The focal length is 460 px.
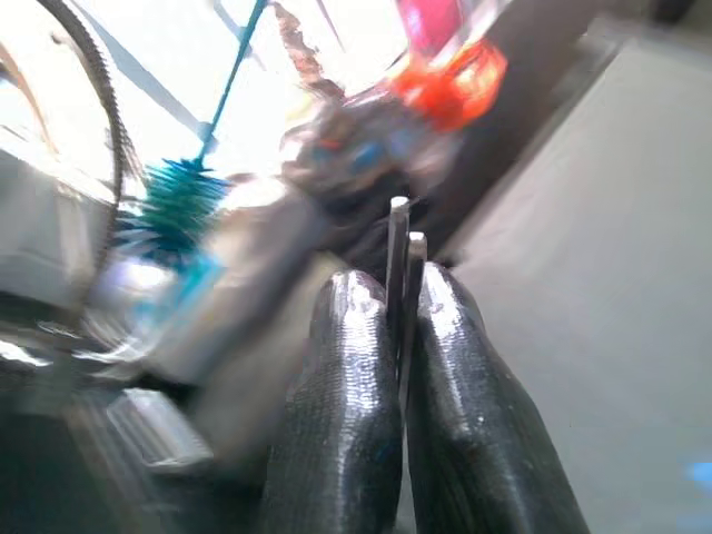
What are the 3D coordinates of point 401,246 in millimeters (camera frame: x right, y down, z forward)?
(7, -3, 78)

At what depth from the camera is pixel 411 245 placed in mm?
77

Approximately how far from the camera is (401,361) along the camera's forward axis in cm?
7.8

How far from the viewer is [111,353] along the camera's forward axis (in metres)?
0.44

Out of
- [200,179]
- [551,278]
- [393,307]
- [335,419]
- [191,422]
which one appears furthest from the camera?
[551,278]

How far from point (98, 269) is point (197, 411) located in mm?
212

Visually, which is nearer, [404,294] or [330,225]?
[404,294]

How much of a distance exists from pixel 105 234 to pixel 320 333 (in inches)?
10.45

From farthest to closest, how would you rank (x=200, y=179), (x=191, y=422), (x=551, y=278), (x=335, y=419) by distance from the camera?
(x=551, y=278)
(x=191, y=422)
(x=200, y=179)
(x=335, y=419)

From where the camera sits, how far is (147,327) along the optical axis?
0.46 metres

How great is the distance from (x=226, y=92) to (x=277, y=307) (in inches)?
8.08

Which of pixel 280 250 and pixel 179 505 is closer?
pixel 179 505

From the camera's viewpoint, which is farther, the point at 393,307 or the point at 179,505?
the point at 179,505

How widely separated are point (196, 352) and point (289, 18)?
14.58 inches

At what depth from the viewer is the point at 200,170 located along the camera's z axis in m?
0.33

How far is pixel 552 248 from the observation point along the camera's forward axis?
2.062ft

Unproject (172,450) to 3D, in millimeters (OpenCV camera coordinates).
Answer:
(-159, 158, 374)

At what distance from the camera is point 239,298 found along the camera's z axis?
440 millimetres

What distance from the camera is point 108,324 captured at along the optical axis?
48.4 cm

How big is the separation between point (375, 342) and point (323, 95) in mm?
448

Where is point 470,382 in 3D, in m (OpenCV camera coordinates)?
(0.015, 0.017, 0.062)

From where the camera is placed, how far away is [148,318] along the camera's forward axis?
45.9 cm

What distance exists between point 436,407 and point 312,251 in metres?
0.41
